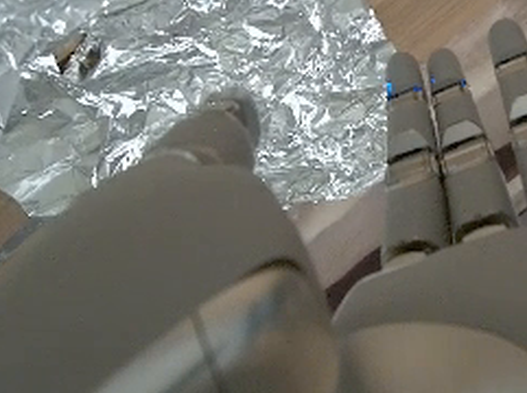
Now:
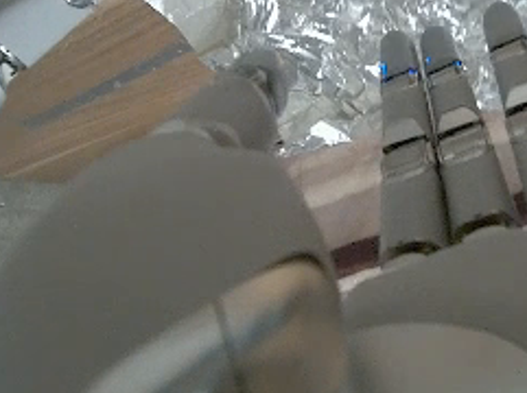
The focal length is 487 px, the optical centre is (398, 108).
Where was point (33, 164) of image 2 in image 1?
out of view
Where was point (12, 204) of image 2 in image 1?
out of view
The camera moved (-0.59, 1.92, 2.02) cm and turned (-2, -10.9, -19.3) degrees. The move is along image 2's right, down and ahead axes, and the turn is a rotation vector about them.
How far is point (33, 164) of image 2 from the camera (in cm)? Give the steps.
Match in image 1: out of view, so can't triangulate
Depth: about 70.1 cm
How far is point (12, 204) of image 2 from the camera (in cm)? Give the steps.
Match in image 1: out of view, so can't triangulate
Depth: about 75.0 cm
